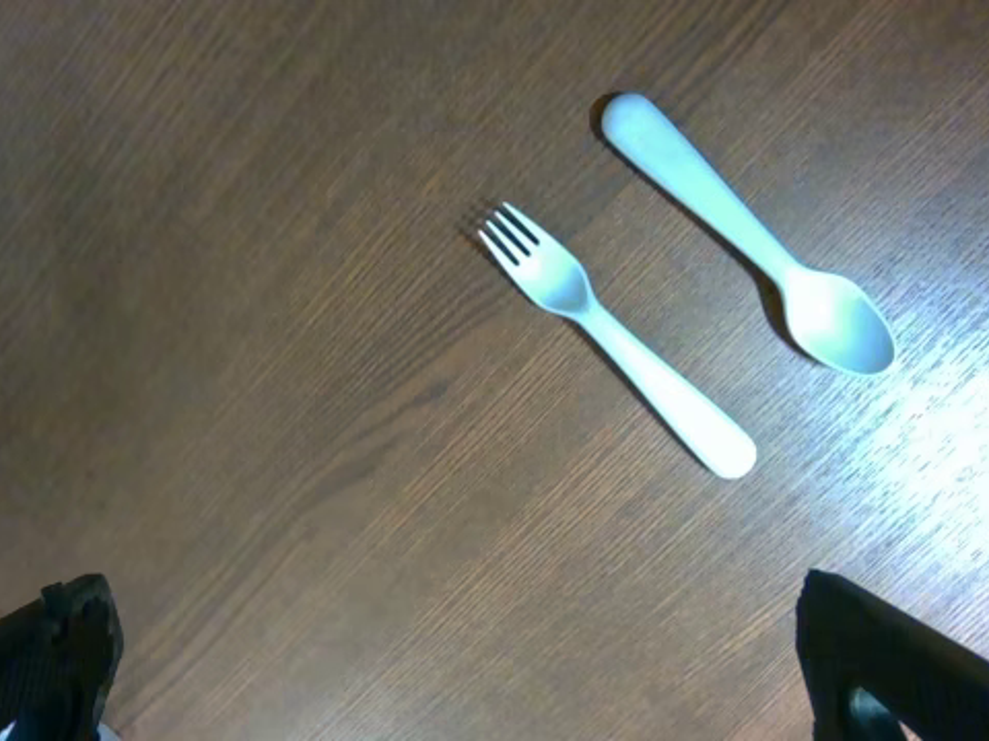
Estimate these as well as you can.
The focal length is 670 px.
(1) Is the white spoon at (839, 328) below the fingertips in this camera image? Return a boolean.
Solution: false
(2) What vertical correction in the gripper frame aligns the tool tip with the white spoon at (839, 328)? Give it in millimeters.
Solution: down 31 mm
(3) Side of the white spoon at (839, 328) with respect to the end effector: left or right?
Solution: right
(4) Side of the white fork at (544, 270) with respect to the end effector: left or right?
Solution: right
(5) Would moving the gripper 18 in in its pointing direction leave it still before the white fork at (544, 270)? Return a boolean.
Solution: false
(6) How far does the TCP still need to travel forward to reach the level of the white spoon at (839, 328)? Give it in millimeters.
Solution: about 194 mm
